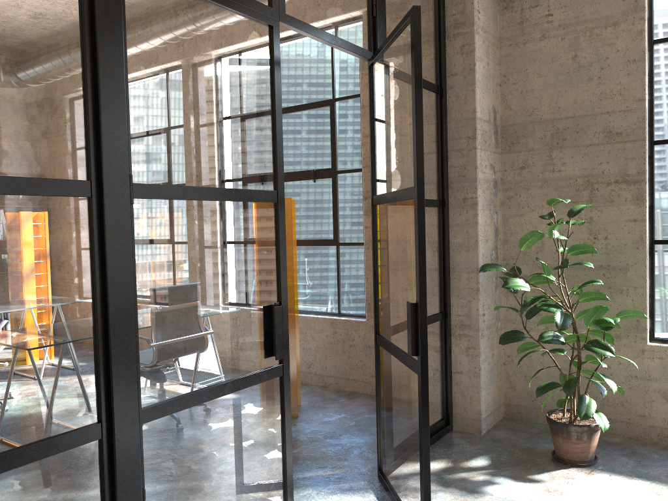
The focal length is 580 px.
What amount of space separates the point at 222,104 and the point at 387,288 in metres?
1.25

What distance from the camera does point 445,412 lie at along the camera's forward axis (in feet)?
12.9

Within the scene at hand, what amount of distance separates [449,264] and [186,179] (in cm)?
227

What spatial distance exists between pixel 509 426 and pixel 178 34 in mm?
3287

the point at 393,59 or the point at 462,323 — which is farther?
the point at 462,323

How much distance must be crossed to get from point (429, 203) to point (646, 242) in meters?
1.37

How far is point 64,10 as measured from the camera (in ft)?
5.65

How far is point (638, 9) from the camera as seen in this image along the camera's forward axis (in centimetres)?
359

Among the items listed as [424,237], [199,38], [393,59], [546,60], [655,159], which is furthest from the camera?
[546,60]

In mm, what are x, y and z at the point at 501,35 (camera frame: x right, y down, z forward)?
(1183, -1519, 4089)

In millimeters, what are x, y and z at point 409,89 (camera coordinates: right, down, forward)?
(324, -695, 2489)

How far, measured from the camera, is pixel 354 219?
496 centimetres

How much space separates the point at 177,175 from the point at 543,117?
9.23ft

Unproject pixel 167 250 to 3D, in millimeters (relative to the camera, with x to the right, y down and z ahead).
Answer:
(-584, -1, 2035)

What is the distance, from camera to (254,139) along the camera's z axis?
7.85 feet

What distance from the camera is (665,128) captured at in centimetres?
360

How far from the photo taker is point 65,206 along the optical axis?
1.73 m

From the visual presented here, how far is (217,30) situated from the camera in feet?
7.30

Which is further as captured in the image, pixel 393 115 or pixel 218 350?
pixel 393 115

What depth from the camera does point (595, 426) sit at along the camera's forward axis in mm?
3282

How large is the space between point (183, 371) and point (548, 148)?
295cm

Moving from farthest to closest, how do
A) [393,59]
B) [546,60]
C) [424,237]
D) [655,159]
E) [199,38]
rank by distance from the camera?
[546,60] > [655,159] > [393,59] > [424,237] > [199,38]

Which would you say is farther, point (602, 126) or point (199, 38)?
point (602, 126)
